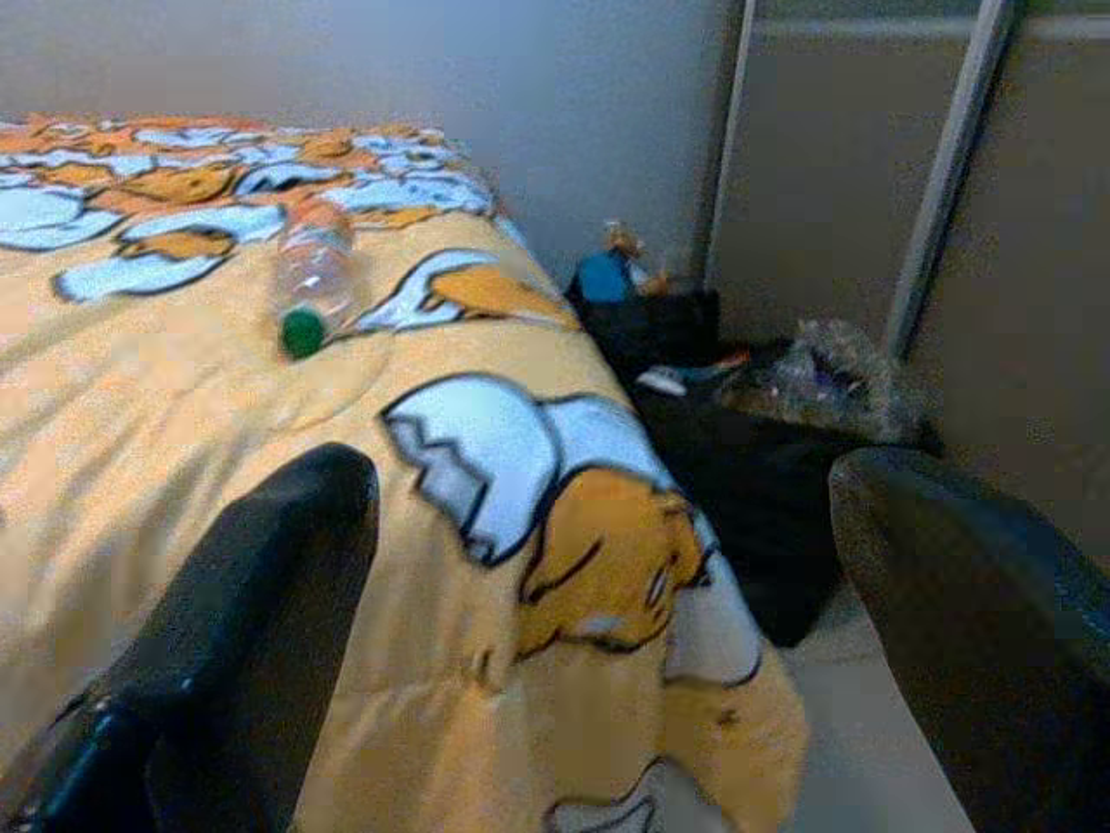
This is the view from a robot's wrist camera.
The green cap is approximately 2.6 cm in width.
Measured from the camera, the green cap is 44.0 cm away.
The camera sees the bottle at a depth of 49.4 cm.
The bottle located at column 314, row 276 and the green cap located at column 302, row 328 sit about 6.9 cm from each other.
